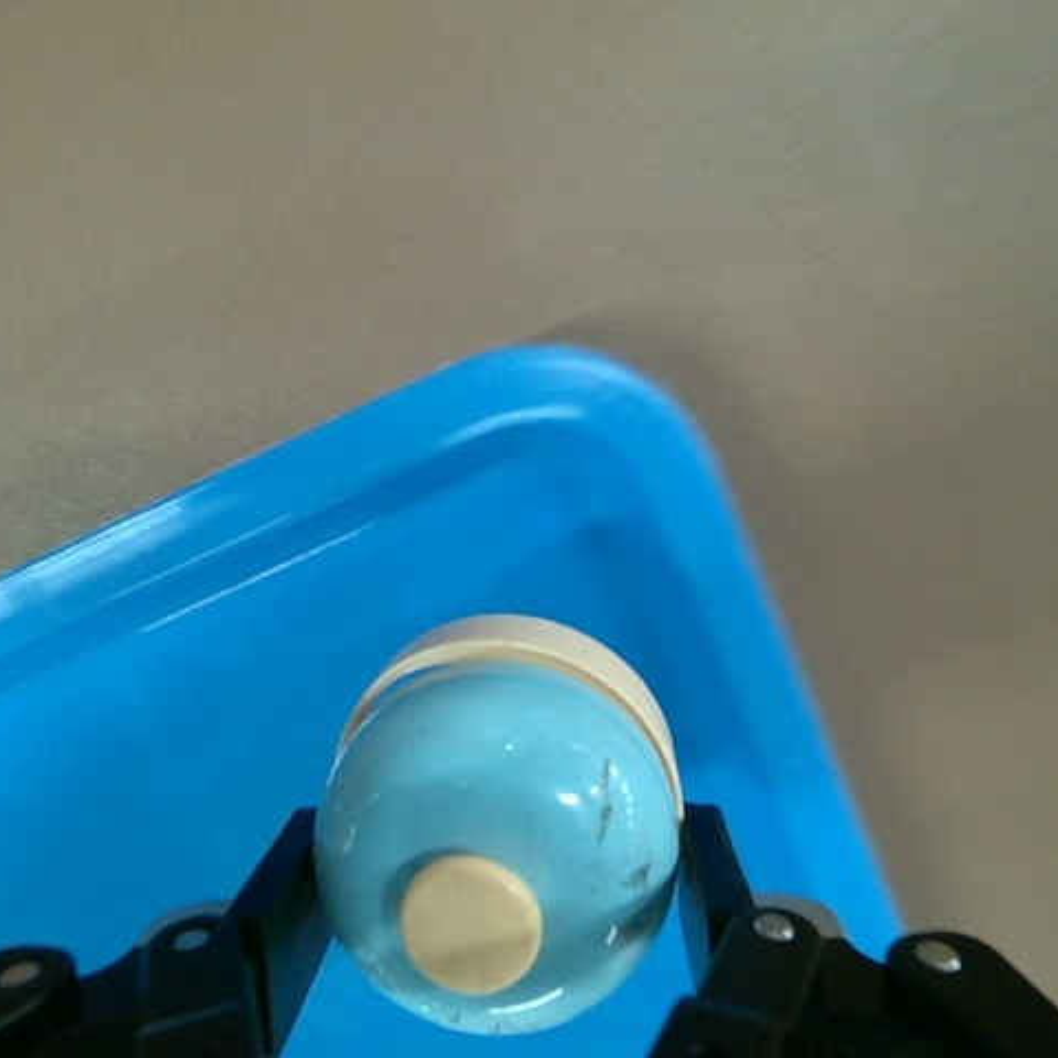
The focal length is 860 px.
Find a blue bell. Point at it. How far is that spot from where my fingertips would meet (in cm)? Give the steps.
Where the fingertips would meet: pixel (504, 843), depth ≈ 16.4 cm
Blue bell: pixel (503, 849), depth ≈ 11.6 cm
Ahead = object depth − fingertip depth = 11.6 − 16.4 = -4.8 cm
Right of the fingertips ≈ 0.3 cm
Down from the fingertips ≈ -1.6 cm
Distance = √(ahead² + right² + down²) = √((-4.8)² + 0.3² + (-1.6)²) = 5.1 cm
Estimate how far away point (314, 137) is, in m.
0.178
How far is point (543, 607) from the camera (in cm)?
19.7
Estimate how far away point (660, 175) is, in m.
0.182
